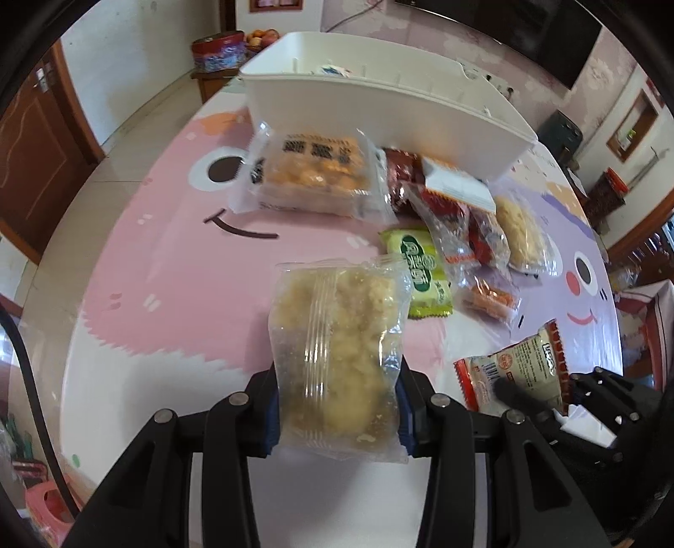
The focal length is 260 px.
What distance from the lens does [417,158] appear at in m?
0.232

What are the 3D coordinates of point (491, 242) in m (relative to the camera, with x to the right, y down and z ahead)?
(0.122, -0.034, 0.174)

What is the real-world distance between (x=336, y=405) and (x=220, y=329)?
0.378ft

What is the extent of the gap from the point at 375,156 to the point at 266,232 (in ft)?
0.397

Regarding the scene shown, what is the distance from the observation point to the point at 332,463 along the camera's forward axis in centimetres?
13.6

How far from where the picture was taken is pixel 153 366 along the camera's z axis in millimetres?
148

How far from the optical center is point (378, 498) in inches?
5.01

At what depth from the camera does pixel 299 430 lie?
8.3 cm

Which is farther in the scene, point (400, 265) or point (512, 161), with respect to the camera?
point (512, 161)

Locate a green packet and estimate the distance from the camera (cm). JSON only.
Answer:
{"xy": [421, 270], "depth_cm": 17.7}

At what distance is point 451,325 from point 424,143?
0.179m

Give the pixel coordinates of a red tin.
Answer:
[219, 51]

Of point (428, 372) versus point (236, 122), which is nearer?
point (428, 372)

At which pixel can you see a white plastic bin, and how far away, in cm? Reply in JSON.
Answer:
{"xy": [379, 106], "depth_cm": 18.9}

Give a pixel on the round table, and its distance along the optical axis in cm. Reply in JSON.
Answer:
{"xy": [169, 261], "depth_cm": 18.1}

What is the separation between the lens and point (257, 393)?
82 millimetres

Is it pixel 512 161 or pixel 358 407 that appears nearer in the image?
pixel 358 407

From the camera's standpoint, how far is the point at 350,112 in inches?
7.86

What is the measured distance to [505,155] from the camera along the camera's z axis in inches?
8.27

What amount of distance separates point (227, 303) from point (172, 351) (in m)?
0.055

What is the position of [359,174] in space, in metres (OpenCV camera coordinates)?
(0.019, -0.086, 0.187)
